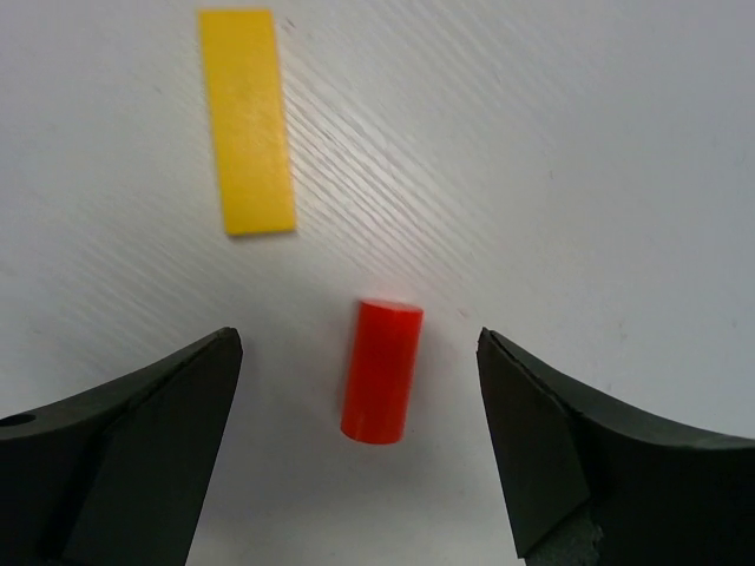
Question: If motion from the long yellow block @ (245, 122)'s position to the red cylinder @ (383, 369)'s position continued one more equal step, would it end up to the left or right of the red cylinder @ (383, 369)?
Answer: Right

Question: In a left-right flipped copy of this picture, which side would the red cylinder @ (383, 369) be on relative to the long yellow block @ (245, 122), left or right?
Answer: Left

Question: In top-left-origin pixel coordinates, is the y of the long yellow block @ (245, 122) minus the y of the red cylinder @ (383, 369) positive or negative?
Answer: Negative

